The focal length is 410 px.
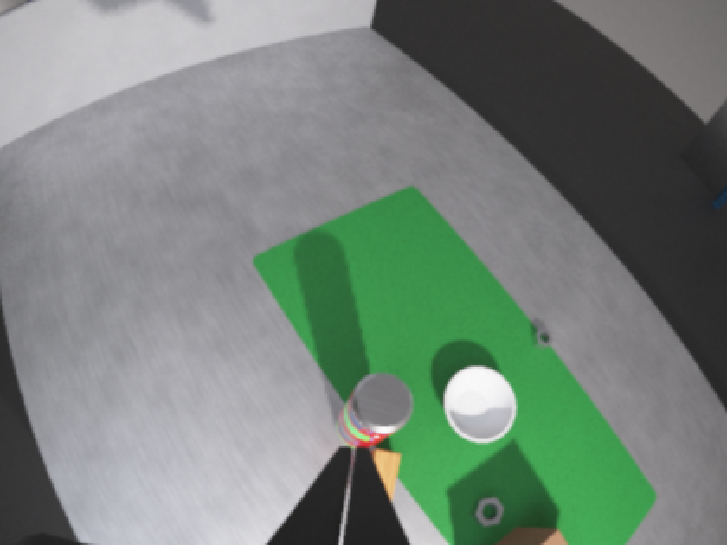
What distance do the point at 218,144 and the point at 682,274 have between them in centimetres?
226.7

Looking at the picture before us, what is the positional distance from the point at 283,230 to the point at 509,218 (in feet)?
1.203

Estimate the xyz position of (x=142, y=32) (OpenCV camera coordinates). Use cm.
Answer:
(-41.4, -45.4, 60.9)

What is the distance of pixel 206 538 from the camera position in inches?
13.93

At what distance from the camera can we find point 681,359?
1.882ft

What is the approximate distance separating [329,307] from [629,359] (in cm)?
47.7

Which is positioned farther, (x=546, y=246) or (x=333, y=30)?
(x=333, y=30)

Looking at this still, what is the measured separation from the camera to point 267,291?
51.6 cm

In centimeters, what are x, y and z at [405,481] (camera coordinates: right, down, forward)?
(4.8, 23.5, 42.2)

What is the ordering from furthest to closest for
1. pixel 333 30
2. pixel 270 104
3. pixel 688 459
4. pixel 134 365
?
pixel 333 30 → pixel 270 104 → pixel 688 459 → pixel 134 365

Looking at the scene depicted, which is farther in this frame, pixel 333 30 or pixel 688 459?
pixel 333 30

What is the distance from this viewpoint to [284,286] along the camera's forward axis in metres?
0.522

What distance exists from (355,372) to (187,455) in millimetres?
219

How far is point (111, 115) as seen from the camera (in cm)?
63.9

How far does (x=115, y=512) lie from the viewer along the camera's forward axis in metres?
0.344

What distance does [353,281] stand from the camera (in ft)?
1.782

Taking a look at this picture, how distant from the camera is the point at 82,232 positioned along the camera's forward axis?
509mm

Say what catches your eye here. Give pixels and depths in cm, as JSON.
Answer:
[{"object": "can", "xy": [374, 410], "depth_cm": 32.8}, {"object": "nut", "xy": [494, 514], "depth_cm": 40.5}, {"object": "bowl", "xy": [480, 403], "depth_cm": 47.9}]
